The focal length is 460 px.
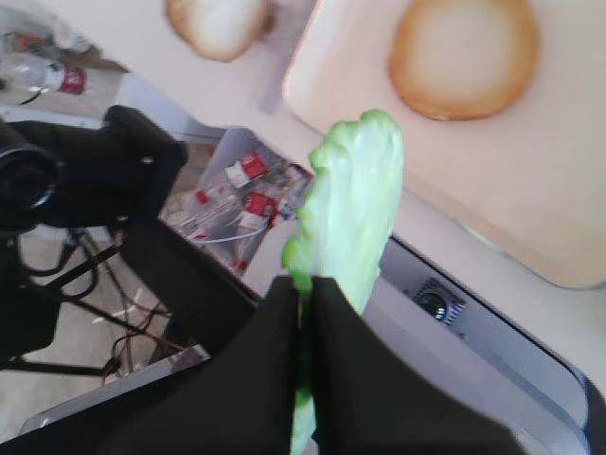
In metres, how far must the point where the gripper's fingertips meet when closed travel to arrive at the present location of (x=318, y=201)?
0.037

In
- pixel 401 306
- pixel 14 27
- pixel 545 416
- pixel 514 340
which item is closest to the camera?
pixel 545 416

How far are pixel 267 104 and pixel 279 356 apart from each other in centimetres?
35.0

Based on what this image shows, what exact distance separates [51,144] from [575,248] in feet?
1.334

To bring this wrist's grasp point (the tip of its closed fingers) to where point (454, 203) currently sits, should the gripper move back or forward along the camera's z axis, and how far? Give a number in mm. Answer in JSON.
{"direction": "forward", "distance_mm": 208}

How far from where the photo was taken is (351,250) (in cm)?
14.1

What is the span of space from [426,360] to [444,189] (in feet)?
1.073

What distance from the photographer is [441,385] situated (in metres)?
0.577

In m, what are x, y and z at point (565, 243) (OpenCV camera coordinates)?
(0.165, 0.019, 0.296)

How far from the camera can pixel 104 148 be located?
1.453ft

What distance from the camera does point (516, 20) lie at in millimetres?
294

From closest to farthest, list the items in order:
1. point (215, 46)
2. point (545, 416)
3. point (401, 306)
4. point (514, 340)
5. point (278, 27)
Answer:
point (215, 46), point (278, 27), point (545, 416), point (401, 306), point (514, 340)

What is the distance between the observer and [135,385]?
1.616 ft

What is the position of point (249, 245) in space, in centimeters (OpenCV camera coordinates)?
(-14.7, 8.4, 120.6)

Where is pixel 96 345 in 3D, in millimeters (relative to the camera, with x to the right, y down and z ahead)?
(-961, 608, 2139)

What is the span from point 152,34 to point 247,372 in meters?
0.468

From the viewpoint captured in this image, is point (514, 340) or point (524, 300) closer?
point (524, 300)

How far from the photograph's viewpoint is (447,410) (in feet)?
0.204

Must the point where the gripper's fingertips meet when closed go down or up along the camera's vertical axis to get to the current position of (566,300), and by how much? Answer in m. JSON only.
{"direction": "down", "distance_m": 0.022}

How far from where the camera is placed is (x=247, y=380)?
0.071m

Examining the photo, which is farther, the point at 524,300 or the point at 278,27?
the point at 278,27

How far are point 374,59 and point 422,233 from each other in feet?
0.451

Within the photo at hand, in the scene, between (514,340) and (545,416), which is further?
(514,340)

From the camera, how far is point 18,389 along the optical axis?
2.681 m

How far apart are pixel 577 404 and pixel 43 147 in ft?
2.483

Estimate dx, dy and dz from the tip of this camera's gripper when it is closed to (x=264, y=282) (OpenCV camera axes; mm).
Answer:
(-63, 74, 595)

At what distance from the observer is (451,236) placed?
331 mm
